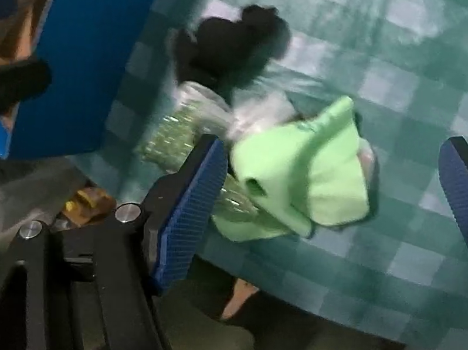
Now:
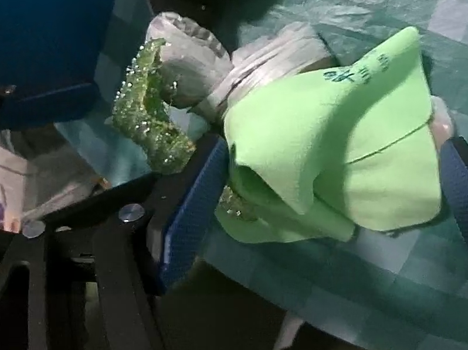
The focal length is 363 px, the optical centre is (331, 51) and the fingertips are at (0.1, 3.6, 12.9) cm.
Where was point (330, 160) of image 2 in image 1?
[299, 177]
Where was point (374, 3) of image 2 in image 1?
[324, 78]
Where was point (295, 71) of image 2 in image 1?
[278, 123]
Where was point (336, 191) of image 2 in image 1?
[302, 198]
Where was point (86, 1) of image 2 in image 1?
[107, 60]
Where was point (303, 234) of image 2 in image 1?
[277, 231]
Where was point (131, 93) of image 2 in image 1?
[171, 134]
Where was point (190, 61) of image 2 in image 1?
[210, 115]
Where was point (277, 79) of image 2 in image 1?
[267, 128]
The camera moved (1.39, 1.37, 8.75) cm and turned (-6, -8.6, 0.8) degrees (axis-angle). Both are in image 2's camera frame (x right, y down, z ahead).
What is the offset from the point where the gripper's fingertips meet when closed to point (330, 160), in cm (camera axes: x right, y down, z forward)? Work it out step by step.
Same point in image 1: (299, 177)
Lens distortion: too large to triangulate
Depth by eye ≈ 13.1 cm
Right of the camera ≈ 0.0 cm
Down from the camera ≈ 4.1 cm
From the fingertips = (right, down, depth) - fingertips = (0.0, 4.1, 13.1) - (0.1, 3.6, 12.9) = (-0.1, 0.5, 0.2) cm
Between the fingers? yes
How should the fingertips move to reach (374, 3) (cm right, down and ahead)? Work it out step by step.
Same point in image 1: (324, 78)
Lens distortion: small
Corrected for the turn = (324, 78) rotated by (6, 8.6, -0.8) degrees = (379, 40)
Disparity in y = 40 - 3 = 37 px
Pixels from centre = 40 - 51 = -11 px
Depth = (focal length * move down - pixels from centre * move ahead) / disparity = (363 * 1.37 - (-11) * 8.75) / 37 = (497.31 - (-96.25)) / 37 = 593.56 / 37 = 16.0 cm
Right of the camera = (x - centre x) * depth / focal length = (374 - 331) * 16.0 / 363 = 1.9 cm
Down from the camera = (y - centre y) * depth / focal length = (3 - 51) * 16.0 / 363 = -2.1 cm
From the fingertips = (right, down, depth) - fingertips = (1.9, -2.1, 16.0) - (0.1, 3.6, 12.9) = (1.8, -5.7, 3.1) cm
Between the fingers? no
